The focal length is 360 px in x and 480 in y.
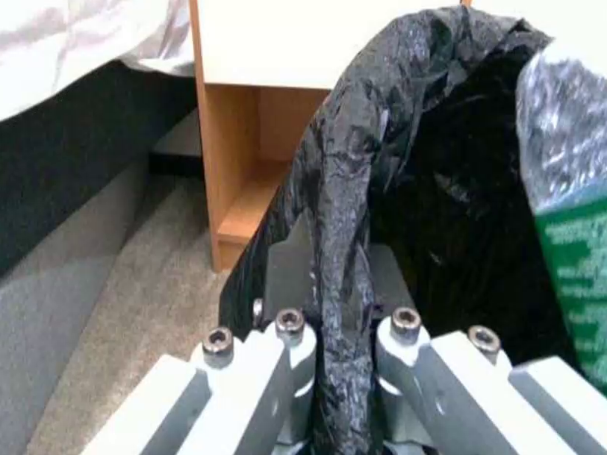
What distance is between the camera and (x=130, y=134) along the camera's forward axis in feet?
1.804

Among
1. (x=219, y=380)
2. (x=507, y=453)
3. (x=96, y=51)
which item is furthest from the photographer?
(x=96, y=51)

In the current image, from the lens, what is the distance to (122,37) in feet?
1.316

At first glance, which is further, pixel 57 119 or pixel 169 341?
pixel 169 341

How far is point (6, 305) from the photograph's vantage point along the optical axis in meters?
0.382

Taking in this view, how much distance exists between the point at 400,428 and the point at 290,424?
0.093 ft

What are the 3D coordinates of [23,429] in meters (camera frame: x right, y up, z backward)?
(-0.344, -0.187, -0.422)

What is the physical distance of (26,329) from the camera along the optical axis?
1.378 feet

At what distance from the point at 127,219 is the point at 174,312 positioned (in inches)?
10.22

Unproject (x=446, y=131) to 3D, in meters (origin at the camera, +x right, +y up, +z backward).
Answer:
(0.069, 0.035, -0.178)

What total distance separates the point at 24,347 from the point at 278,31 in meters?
0.444

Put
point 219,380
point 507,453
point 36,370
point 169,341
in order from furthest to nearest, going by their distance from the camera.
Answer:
1. point 169,341
2. point 36,370
3. point 219,380
4. point 507,453

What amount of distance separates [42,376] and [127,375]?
107 millimetres

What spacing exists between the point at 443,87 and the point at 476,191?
2.81 inches

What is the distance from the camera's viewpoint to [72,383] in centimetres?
50.3

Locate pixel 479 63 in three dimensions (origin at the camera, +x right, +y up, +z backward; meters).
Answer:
(0.071, 0.050, -0.148)

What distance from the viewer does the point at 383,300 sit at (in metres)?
0.103

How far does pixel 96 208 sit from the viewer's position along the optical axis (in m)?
0.603

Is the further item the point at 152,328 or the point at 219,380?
the point at 152,328

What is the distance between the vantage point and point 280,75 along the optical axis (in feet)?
1.744

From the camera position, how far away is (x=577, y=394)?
7.1cm

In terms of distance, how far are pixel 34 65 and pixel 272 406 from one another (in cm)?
32.9

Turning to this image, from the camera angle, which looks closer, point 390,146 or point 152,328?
point 390,146
